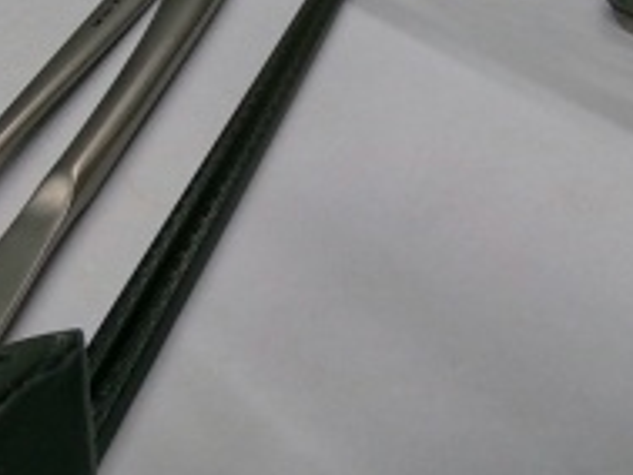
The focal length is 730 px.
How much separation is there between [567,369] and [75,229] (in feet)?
0.358

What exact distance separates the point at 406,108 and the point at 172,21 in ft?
0.231

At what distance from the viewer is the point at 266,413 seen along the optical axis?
0.130 m

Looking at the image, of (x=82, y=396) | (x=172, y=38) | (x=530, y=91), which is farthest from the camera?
(x=172, y=38)

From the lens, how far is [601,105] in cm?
17.0

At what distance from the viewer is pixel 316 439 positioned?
12.5 cm

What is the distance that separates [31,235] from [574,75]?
13.1 centimetres

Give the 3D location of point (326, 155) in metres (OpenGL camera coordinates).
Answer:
(0.003, 0.019, -0.170)

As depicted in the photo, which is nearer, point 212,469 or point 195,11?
point 212,469

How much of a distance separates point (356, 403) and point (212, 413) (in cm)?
2.6

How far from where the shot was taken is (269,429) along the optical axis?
0.128m

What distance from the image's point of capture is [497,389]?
127 mm

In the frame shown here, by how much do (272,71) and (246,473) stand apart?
0.104 metres

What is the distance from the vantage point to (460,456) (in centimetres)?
12.0

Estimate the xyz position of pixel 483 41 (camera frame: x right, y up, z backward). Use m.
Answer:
(0.043, 0.050, -0.190)

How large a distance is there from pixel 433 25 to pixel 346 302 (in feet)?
0.298

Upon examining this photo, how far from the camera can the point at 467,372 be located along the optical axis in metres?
0.130

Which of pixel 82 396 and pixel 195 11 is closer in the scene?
pixel 82 396

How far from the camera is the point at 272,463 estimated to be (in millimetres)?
124

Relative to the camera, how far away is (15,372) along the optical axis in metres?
0.074

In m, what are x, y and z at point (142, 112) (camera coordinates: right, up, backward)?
(-0.042, 0.030, -0.185)

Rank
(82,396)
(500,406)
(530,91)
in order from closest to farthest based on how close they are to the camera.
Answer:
(82,396) → (500,406) → (530,91)
